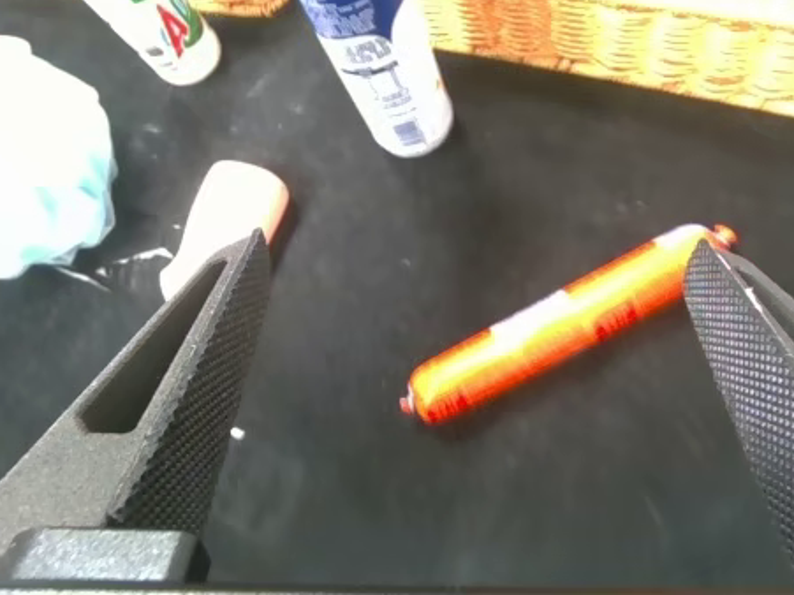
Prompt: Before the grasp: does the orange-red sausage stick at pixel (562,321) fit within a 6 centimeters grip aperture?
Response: yes

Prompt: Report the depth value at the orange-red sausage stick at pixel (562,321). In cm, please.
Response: That's 27 centimeters.

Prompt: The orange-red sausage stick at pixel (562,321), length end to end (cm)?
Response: Roughly 18 centimeters.

